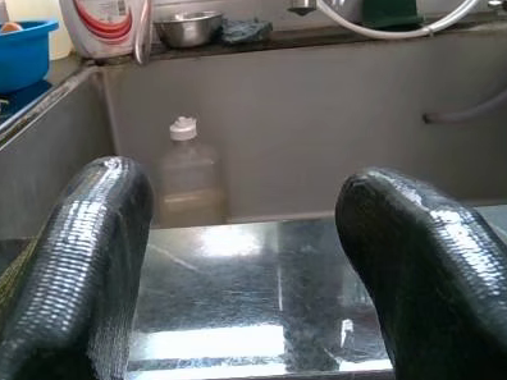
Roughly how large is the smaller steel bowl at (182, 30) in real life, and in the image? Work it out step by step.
True span ≈ 7.2 cm
Edge pixels: (156, 30), (219, 30)
Span in pixels = 219 - 156 = 63 px
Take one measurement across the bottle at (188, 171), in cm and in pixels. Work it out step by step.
True span ≈ 7.0 cm
Edge pixels: (159, 173), (220, 169)
Span in pixels = √((220 - 159)² + (173 - 169)²) = 61 px
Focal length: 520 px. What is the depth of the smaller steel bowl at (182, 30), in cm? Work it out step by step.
Depth = focal length × true span / span in pixels = 520 × 7.2 / 63 = 59.4 cm
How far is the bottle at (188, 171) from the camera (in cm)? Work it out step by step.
Depth = focal length × true span / span in pixels = 520 × 7.0 / 61 = 59.7 cm
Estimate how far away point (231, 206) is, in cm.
65.5
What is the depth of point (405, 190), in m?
0.08
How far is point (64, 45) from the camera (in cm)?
60.5
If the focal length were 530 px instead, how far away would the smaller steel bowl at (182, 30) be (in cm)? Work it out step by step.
Depth = focal length × true span / span in pixels = 530 × 7.2 / 63 = 60.6 cm
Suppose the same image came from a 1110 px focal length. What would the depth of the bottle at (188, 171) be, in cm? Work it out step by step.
Depth = focal length × true span / span in pixels = 1110 × 7.0 / 61 = 127.4 cm
